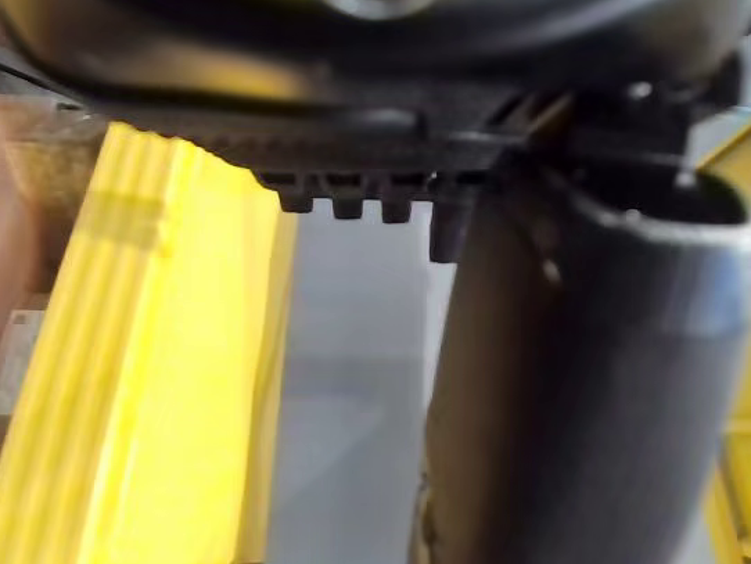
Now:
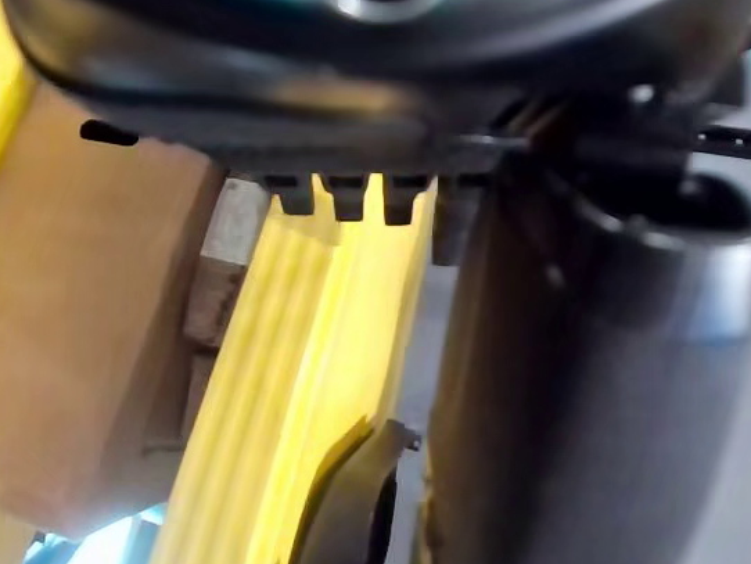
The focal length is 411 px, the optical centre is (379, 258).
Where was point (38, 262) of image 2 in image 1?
out of view
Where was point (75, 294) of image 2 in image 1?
out of view
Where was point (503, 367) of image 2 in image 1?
on the gripper
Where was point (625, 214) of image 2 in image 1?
on the gripper
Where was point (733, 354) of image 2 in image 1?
on the gripper
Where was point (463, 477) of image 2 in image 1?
on the gripper
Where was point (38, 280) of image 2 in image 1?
out of view
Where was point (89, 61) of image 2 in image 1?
on the gripper
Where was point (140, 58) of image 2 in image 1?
on the gripper
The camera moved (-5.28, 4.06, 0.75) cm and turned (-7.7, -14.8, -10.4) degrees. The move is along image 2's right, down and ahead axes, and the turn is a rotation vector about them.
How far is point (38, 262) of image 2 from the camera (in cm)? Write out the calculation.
Same point in image 1: out of view, so can't triangulate
Depth ≈ 48.4 cm
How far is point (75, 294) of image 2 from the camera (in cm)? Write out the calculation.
Same point in image 1: out of view, so can't triangulate
Depth ≈ 47.0 cm
